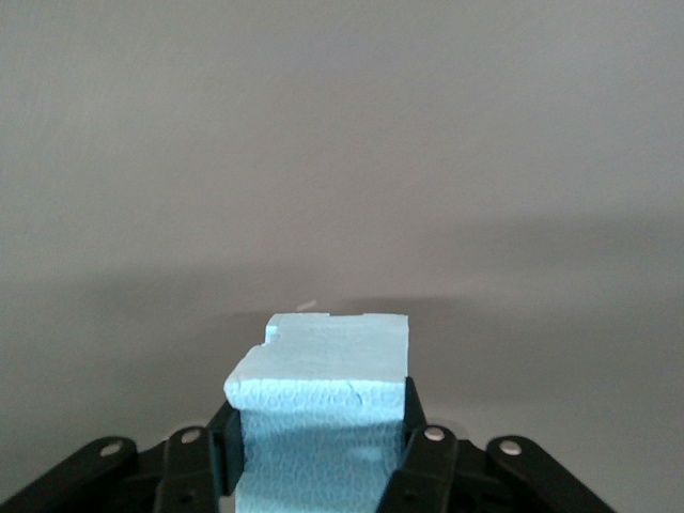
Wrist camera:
### At what distance from the camera does the light blue block at (322, 397) appear (centimetres)?
12.6 cm.

### Is the camera more than 13 cm away from point (51, 269)?
Yes.

### how far is it the light blue block at (322, 397) to point (201, 134)
[centimetres]
16.6 cm.

### Give me the depth of point (535, 259). [centimetres]
24.2 cm.

### What distance is point (248, 217) from the camera at (centimetres)?
23.7 cm.

### Find the distance between point (109, 428) and the camera. [centimetres]
27.2 cm.

### Based on this photo, what's the distance between point (535, 259) and point (358, 343) (centimetres)?
13.9 cm.

### Depth estimate for point (358, 343), please. [centimetres]
15.8 cm.

